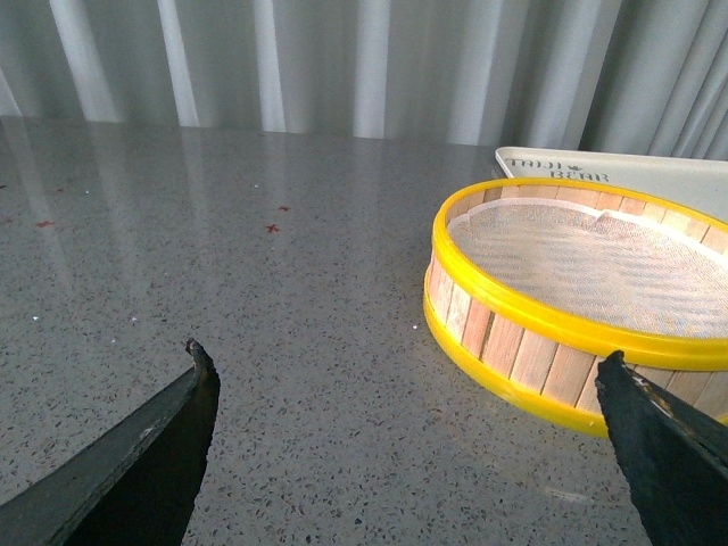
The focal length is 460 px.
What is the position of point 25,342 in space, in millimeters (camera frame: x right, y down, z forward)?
(-209, 39, 278)

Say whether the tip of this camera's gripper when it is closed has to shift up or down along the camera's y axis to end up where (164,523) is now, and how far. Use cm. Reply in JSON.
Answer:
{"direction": "down", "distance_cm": 2.1}

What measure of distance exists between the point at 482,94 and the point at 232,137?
1.270ft

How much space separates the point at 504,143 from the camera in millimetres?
727

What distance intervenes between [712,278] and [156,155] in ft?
2.06

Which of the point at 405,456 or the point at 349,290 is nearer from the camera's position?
the point at 405,456

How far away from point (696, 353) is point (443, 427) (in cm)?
12.4

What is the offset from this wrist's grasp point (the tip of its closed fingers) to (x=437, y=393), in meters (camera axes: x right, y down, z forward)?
(0.033, 0.043, 0.158)

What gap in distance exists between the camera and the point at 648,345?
20.7 centimetres

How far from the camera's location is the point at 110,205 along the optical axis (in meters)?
0.46

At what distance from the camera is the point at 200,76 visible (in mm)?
680

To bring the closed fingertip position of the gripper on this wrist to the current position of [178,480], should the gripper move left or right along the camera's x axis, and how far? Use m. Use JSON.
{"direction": "left", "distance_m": 0.042}

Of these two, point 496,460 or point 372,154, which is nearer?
point 496,460

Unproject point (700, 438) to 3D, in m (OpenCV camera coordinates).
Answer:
(0.055, 0.026, 0.073)

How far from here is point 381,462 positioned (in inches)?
8.59

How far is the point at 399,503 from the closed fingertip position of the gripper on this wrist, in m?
0.13

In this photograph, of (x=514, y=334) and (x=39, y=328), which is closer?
(x=514, y=334)

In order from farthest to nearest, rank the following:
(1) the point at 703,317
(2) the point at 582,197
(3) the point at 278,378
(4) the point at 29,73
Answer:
(4) the point at 29,73, (2) the point at 582,197, (1) the point at 703,317, (3) the point at 278,378

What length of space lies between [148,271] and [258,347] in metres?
0.14

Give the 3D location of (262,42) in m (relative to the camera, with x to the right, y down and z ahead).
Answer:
(-0.145, -0.339, 0.645)

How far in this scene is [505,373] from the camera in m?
0.25

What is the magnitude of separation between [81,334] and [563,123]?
0.68m

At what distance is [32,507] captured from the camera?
0.195 feet

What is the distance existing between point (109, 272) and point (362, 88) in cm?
47.6

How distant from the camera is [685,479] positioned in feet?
0.25

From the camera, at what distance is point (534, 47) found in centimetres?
65.5

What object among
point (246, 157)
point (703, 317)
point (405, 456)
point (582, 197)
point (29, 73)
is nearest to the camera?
point (405, 456)
